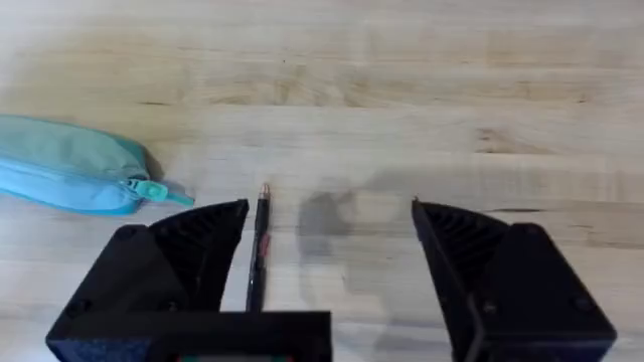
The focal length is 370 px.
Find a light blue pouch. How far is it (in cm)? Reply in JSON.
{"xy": [72, 167], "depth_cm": 32.6}
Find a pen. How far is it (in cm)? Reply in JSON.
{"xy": [260, 242], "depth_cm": 38.8}
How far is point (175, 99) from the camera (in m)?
0.41
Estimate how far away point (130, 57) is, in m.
0.42
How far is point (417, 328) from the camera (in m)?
0.37
